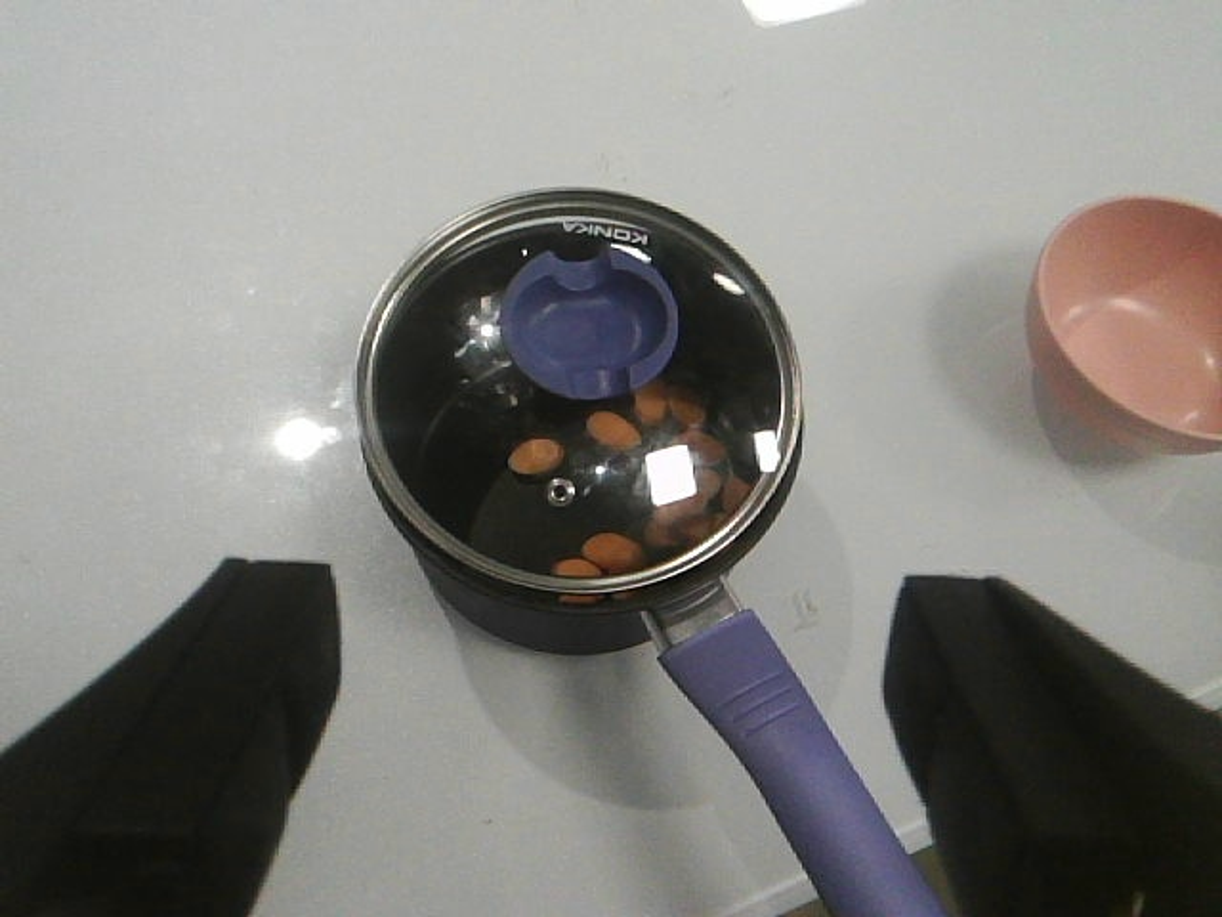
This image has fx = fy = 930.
Need depth of the bowl from the camera. Answer in meters. -> 0.487 metres
Need depth of the lid near (579,367) from the camera. Answer in meters. -> 0.314 metres
In the real world, how wide is the lid near (579,367) (meters)? -> 0.170 metres
